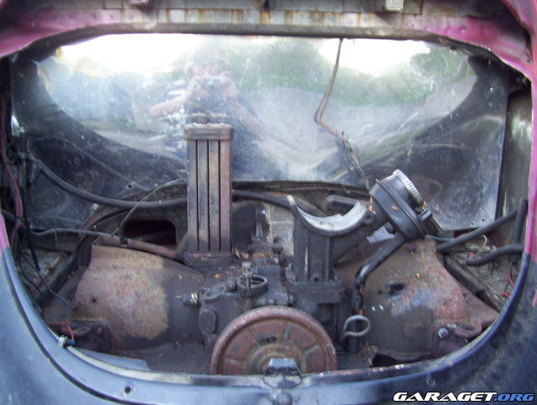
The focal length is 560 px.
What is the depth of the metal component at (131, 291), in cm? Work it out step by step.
Endpoints: (76, 288), (199, 288)
Real span: about 20.3 cm
Apparent span = 199 - 76 = 123 px
Distance = focal length * real span / apparent span = 560 * 20.3 / 123 = 92.4 cm
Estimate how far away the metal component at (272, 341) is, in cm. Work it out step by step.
Endpoints: (212, 350), (335, 348)
Real span: about 17.2 cm
Apparent span = sqrt((335 - 212)^2 + (350 - 348)^2) = 123 px
Distance = focal length * real span / apparent span = 560 * 17.2 / 123 = 78.3 cm
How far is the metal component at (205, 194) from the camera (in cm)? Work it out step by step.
Endpoints: (208, 123), (208, 265)
Real span: about 24.3 cm
Apparent span = 265 - 123 = 142 px
Distance = focal length * real span / apparent span = 560 * 24.3 / 142 = 95.8 cm
